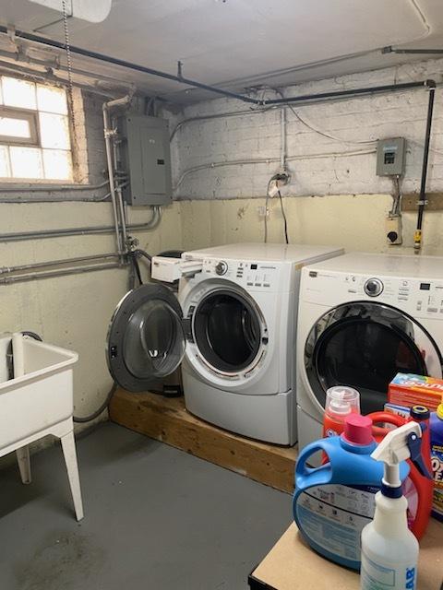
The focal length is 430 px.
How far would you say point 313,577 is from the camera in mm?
786

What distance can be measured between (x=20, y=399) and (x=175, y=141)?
2302mm

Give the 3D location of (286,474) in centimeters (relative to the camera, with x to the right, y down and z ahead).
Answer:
(32, 88, 210)

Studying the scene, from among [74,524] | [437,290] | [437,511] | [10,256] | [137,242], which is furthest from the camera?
[137,242]

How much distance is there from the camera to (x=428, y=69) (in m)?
2.24

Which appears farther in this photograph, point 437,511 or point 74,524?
point 74,524

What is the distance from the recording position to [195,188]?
10.7 feet

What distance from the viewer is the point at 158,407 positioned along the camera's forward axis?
103 inches

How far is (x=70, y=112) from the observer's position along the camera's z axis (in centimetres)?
264

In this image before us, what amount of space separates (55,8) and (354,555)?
1599 millimetres

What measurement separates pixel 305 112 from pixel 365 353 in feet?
5.37

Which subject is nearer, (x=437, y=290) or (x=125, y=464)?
(x=437, y=290)

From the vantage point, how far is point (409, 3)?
61.6 inches

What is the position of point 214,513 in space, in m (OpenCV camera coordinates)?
(-0.03, 1.02, 2.01)

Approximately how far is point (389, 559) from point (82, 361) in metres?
2.40

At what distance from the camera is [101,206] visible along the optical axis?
108 inches

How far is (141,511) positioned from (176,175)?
234cm

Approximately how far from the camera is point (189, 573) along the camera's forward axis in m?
1.69

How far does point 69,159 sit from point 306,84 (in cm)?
154

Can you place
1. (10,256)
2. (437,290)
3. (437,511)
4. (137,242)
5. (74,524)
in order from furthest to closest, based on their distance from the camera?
(137,242)
(10,256)
(74,524)
(437,290)
(437,511)

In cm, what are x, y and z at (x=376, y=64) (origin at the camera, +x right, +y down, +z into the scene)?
(83, -124, 231)

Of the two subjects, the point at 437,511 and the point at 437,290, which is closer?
the point at 437,511

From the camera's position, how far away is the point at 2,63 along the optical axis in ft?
7.00
